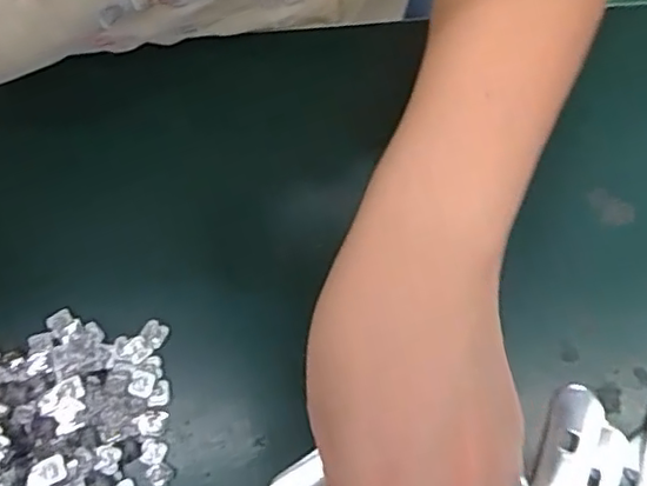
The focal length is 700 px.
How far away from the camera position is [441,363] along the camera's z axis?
0.726 feet

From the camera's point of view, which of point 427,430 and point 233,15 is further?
point 233,15

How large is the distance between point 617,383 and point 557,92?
12.7 centimetres

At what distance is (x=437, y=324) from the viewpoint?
22.4 cm

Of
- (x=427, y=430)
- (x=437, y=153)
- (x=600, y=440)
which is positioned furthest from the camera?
(x=600, y=440)

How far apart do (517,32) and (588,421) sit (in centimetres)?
16.0

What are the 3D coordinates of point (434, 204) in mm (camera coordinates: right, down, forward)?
(38, -14, 234)

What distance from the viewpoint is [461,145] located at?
0.781ft

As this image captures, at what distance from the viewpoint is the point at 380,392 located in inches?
8.66

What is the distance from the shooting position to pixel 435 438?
21.5cm

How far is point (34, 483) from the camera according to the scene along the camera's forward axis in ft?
0.953

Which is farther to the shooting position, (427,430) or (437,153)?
(437,153)

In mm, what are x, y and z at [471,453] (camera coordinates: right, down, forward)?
(45, 63, 217)

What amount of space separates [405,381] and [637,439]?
129 mm

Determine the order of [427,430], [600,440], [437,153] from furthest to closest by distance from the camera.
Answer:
[600,440] → [437,153] → [427,430]

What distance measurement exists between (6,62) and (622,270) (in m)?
0.266

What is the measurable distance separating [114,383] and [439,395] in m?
0.147

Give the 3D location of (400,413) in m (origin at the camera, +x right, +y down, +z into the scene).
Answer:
(0.024, 0.051, 0.217)

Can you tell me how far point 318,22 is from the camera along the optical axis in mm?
353

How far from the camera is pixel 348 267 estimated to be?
238 mm

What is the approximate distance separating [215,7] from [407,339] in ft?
0.502

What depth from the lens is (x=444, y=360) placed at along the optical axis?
8.73 inches
